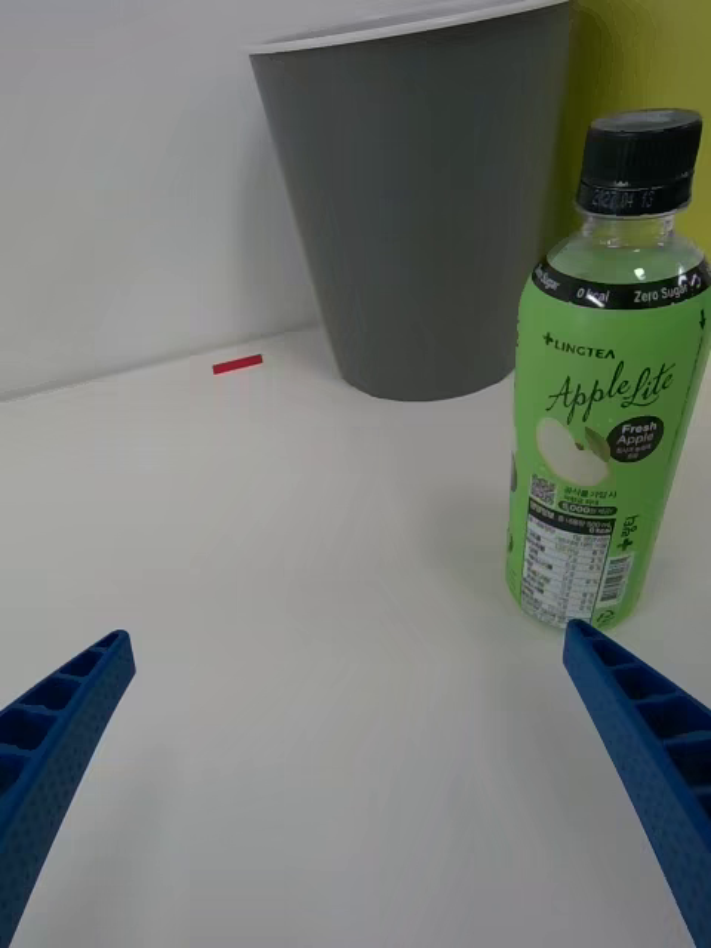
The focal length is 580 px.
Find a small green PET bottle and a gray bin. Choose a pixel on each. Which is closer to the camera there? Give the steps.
Small green PET bottle: at (605, 387), depth ≈ 18.4 cm
Gray bin: at (424, 199), depth ≈ 33.4 cm
Comparison: 18.4 < 33.4
Closer: small green PET bottle
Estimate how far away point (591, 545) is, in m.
0.229
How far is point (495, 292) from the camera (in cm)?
38.8
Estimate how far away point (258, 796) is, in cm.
22.7
